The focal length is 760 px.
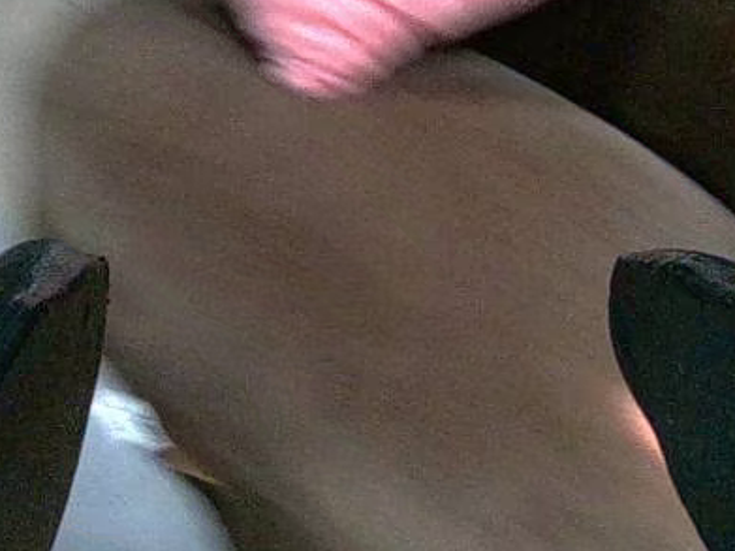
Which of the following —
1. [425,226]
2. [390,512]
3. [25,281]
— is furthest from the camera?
[425,226]

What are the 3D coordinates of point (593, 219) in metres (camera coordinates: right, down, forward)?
(0.155, -0.040, 0.538)

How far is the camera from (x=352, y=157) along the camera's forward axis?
1.601 feet

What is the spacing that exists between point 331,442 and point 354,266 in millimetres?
102

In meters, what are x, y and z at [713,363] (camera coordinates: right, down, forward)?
(0.037, 0.009, 0.085)

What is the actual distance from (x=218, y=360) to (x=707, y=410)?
1.079 ft

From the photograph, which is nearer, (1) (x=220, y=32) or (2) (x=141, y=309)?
(2) (x=141, y=309)

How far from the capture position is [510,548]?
0.368 metres

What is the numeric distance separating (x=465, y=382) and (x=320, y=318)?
8.1 centimetres

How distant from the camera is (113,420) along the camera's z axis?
375 millimetres

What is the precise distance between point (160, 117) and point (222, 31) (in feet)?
0.414

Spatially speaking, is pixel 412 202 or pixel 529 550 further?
pixel 412 202

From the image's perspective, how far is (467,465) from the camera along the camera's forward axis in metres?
0.379

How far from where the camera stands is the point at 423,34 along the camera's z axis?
1.837 feet

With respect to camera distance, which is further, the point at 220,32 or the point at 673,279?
the point at 220,32

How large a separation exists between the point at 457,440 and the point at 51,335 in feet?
1.075

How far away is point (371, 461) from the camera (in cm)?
37.3

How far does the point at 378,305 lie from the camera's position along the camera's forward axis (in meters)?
0.417

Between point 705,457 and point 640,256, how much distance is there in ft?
0.089

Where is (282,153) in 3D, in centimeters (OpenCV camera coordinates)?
(-5.4, -7.7, 47.5)

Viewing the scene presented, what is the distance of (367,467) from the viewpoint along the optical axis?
0.372 meters

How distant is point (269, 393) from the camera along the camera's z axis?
38.6 centimetres

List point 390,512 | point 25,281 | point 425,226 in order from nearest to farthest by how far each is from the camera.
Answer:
point 25,281, point 390,512, point 425,226
